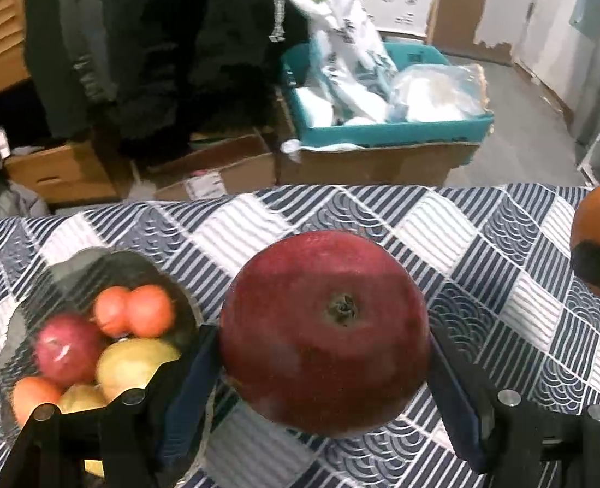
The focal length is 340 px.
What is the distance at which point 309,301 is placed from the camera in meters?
0.087

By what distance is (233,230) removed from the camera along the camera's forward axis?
31.9cm

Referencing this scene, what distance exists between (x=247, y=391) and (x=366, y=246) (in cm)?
5.6

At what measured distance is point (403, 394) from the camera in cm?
8.8

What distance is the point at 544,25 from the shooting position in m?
1.099

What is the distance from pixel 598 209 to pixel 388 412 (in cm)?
13.5

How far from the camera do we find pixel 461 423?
0.069 metres

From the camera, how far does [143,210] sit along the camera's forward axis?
1.107ft

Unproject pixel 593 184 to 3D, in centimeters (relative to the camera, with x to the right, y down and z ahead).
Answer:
(115.6, -23.5, 93.1)

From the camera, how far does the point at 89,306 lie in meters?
0.295

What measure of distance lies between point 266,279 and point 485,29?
1892 millimetres

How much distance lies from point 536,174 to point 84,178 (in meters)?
1.408

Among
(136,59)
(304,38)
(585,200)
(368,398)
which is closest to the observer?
(368,398)

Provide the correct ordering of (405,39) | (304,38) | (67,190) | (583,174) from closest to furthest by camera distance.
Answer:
(304,38), (405,39), (67,190), (583,174)

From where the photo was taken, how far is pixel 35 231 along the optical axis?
0.316 m

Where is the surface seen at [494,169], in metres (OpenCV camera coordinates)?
(0.640, -0.247, 0.951)

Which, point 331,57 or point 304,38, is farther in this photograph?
point 304,38

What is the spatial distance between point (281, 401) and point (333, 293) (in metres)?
0.034

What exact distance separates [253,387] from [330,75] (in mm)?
513

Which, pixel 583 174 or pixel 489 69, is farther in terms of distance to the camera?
pixel 489 69

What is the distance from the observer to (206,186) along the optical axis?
2.212 feet

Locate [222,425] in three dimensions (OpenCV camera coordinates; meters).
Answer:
(-0.063, 0.144, 0.234)

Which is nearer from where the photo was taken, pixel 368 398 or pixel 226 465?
pixel 368 398
